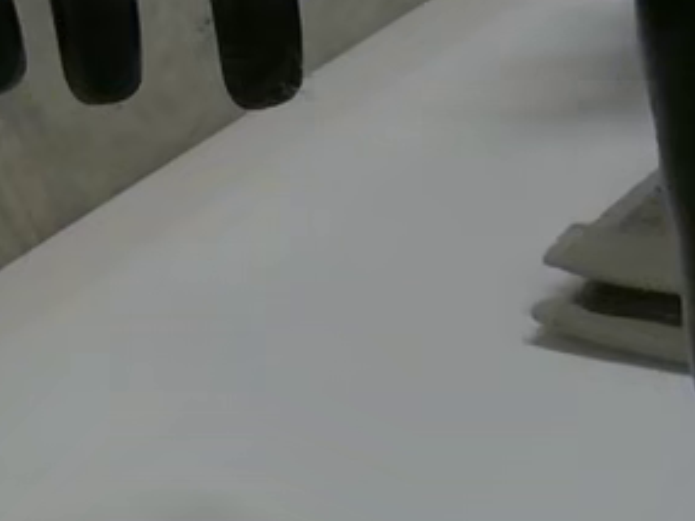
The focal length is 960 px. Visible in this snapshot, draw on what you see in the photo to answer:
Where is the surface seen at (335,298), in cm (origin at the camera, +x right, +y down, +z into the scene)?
(-0.6, 1.8, 43.5)

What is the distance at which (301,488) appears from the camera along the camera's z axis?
0.32 meters

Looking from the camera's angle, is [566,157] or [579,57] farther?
[579,57]

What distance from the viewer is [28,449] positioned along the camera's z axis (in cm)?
40.4

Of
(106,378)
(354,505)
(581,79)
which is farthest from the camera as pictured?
(581,79)

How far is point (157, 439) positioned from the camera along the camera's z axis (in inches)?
14.80

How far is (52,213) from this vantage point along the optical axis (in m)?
0.69

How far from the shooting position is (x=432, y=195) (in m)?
0.50

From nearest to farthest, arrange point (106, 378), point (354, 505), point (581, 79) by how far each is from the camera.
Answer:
point (354, 505) → point (106, 378) → point (581, 79)

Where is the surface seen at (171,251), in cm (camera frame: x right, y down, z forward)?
(-10.4, -0.5, 56.3)

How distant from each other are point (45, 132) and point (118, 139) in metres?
0.06

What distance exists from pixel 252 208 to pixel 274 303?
0.14 meters

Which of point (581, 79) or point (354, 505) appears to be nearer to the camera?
point (354, 505)

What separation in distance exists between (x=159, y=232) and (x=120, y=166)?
14.1 centimetres

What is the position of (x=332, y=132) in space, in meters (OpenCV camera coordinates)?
(-0.011, -0.086, 0.666)

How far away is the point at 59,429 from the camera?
1.343ft

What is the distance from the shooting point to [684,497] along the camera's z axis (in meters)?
0.26

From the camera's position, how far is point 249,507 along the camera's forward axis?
0.32 metres

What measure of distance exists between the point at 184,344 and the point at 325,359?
0.09 m

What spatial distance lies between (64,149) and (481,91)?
0.975ft

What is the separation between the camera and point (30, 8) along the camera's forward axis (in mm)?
670

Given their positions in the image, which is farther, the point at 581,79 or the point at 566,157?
the point at 581,79

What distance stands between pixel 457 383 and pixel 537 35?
0.42 m
